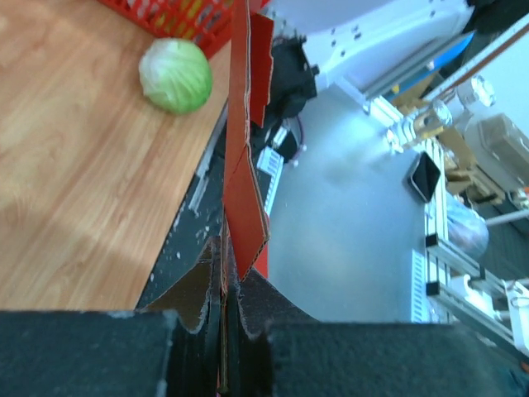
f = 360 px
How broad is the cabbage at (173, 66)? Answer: Around 9.3 centimetres.
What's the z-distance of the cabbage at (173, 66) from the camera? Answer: Around 44.6 centimetres.
